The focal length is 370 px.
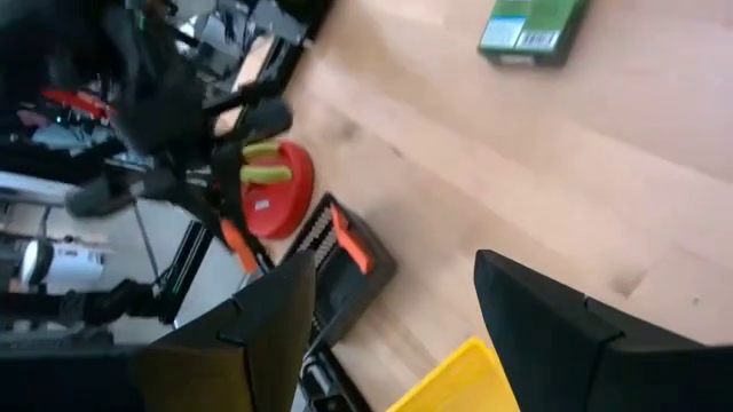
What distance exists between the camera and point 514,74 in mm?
342

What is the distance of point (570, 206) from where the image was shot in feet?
0.942

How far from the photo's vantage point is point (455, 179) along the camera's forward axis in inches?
14.29

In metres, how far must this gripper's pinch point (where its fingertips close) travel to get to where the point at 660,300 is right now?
0.228

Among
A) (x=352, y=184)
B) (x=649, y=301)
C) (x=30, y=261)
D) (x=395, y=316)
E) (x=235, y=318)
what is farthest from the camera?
(x=30, y=261)

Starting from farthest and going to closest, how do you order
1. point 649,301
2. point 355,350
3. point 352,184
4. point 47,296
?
point 47,296, point 352,184, point 355,350, point 649,301

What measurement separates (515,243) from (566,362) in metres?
0.260

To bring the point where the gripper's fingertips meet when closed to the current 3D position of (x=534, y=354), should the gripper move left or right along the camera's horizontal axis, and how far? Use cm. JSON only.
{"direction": "right", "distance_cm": 2.4}

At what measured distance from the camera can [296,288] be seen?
0.082m

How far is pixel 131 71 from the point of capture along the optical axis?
260mm

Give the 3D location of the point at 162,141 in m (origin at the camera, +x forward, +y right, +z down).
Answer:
(0.276, -0.151, -0.047)

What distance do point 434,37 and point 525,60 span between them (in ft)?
0.408

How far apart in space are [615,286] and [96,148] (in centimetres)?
61.5

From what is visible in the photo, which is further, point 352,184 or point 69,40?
point 352,184

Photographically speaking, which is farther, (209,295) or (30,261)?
(30,261)

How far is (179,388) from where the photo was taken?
0.041m

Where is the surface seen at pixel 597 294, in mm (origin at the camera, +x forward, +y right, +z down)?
(264, 166, 65)

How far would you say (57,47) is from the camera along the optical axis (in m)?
0.241

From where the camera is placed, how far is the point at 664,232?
9.65 inches

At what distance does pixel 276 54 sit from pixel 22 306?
1.868 feet

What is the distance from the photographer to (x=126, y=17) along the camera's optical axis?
0.265m

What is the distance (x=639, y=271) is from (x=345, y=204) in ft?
0.989

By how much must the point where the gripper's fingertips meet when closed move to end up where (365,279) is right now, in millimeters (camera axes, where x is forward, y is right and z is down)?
(248, -10, 54)

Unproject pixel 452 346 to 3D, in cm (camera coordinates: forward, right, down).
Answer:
(33.0, 7.8, 12.6)

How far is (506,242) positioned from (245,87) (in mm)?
463

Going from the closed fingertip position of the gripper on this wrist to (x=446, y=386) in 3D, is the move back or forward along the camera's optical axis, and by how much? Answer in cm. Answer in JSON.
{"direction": "forward", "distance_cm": 18.3}
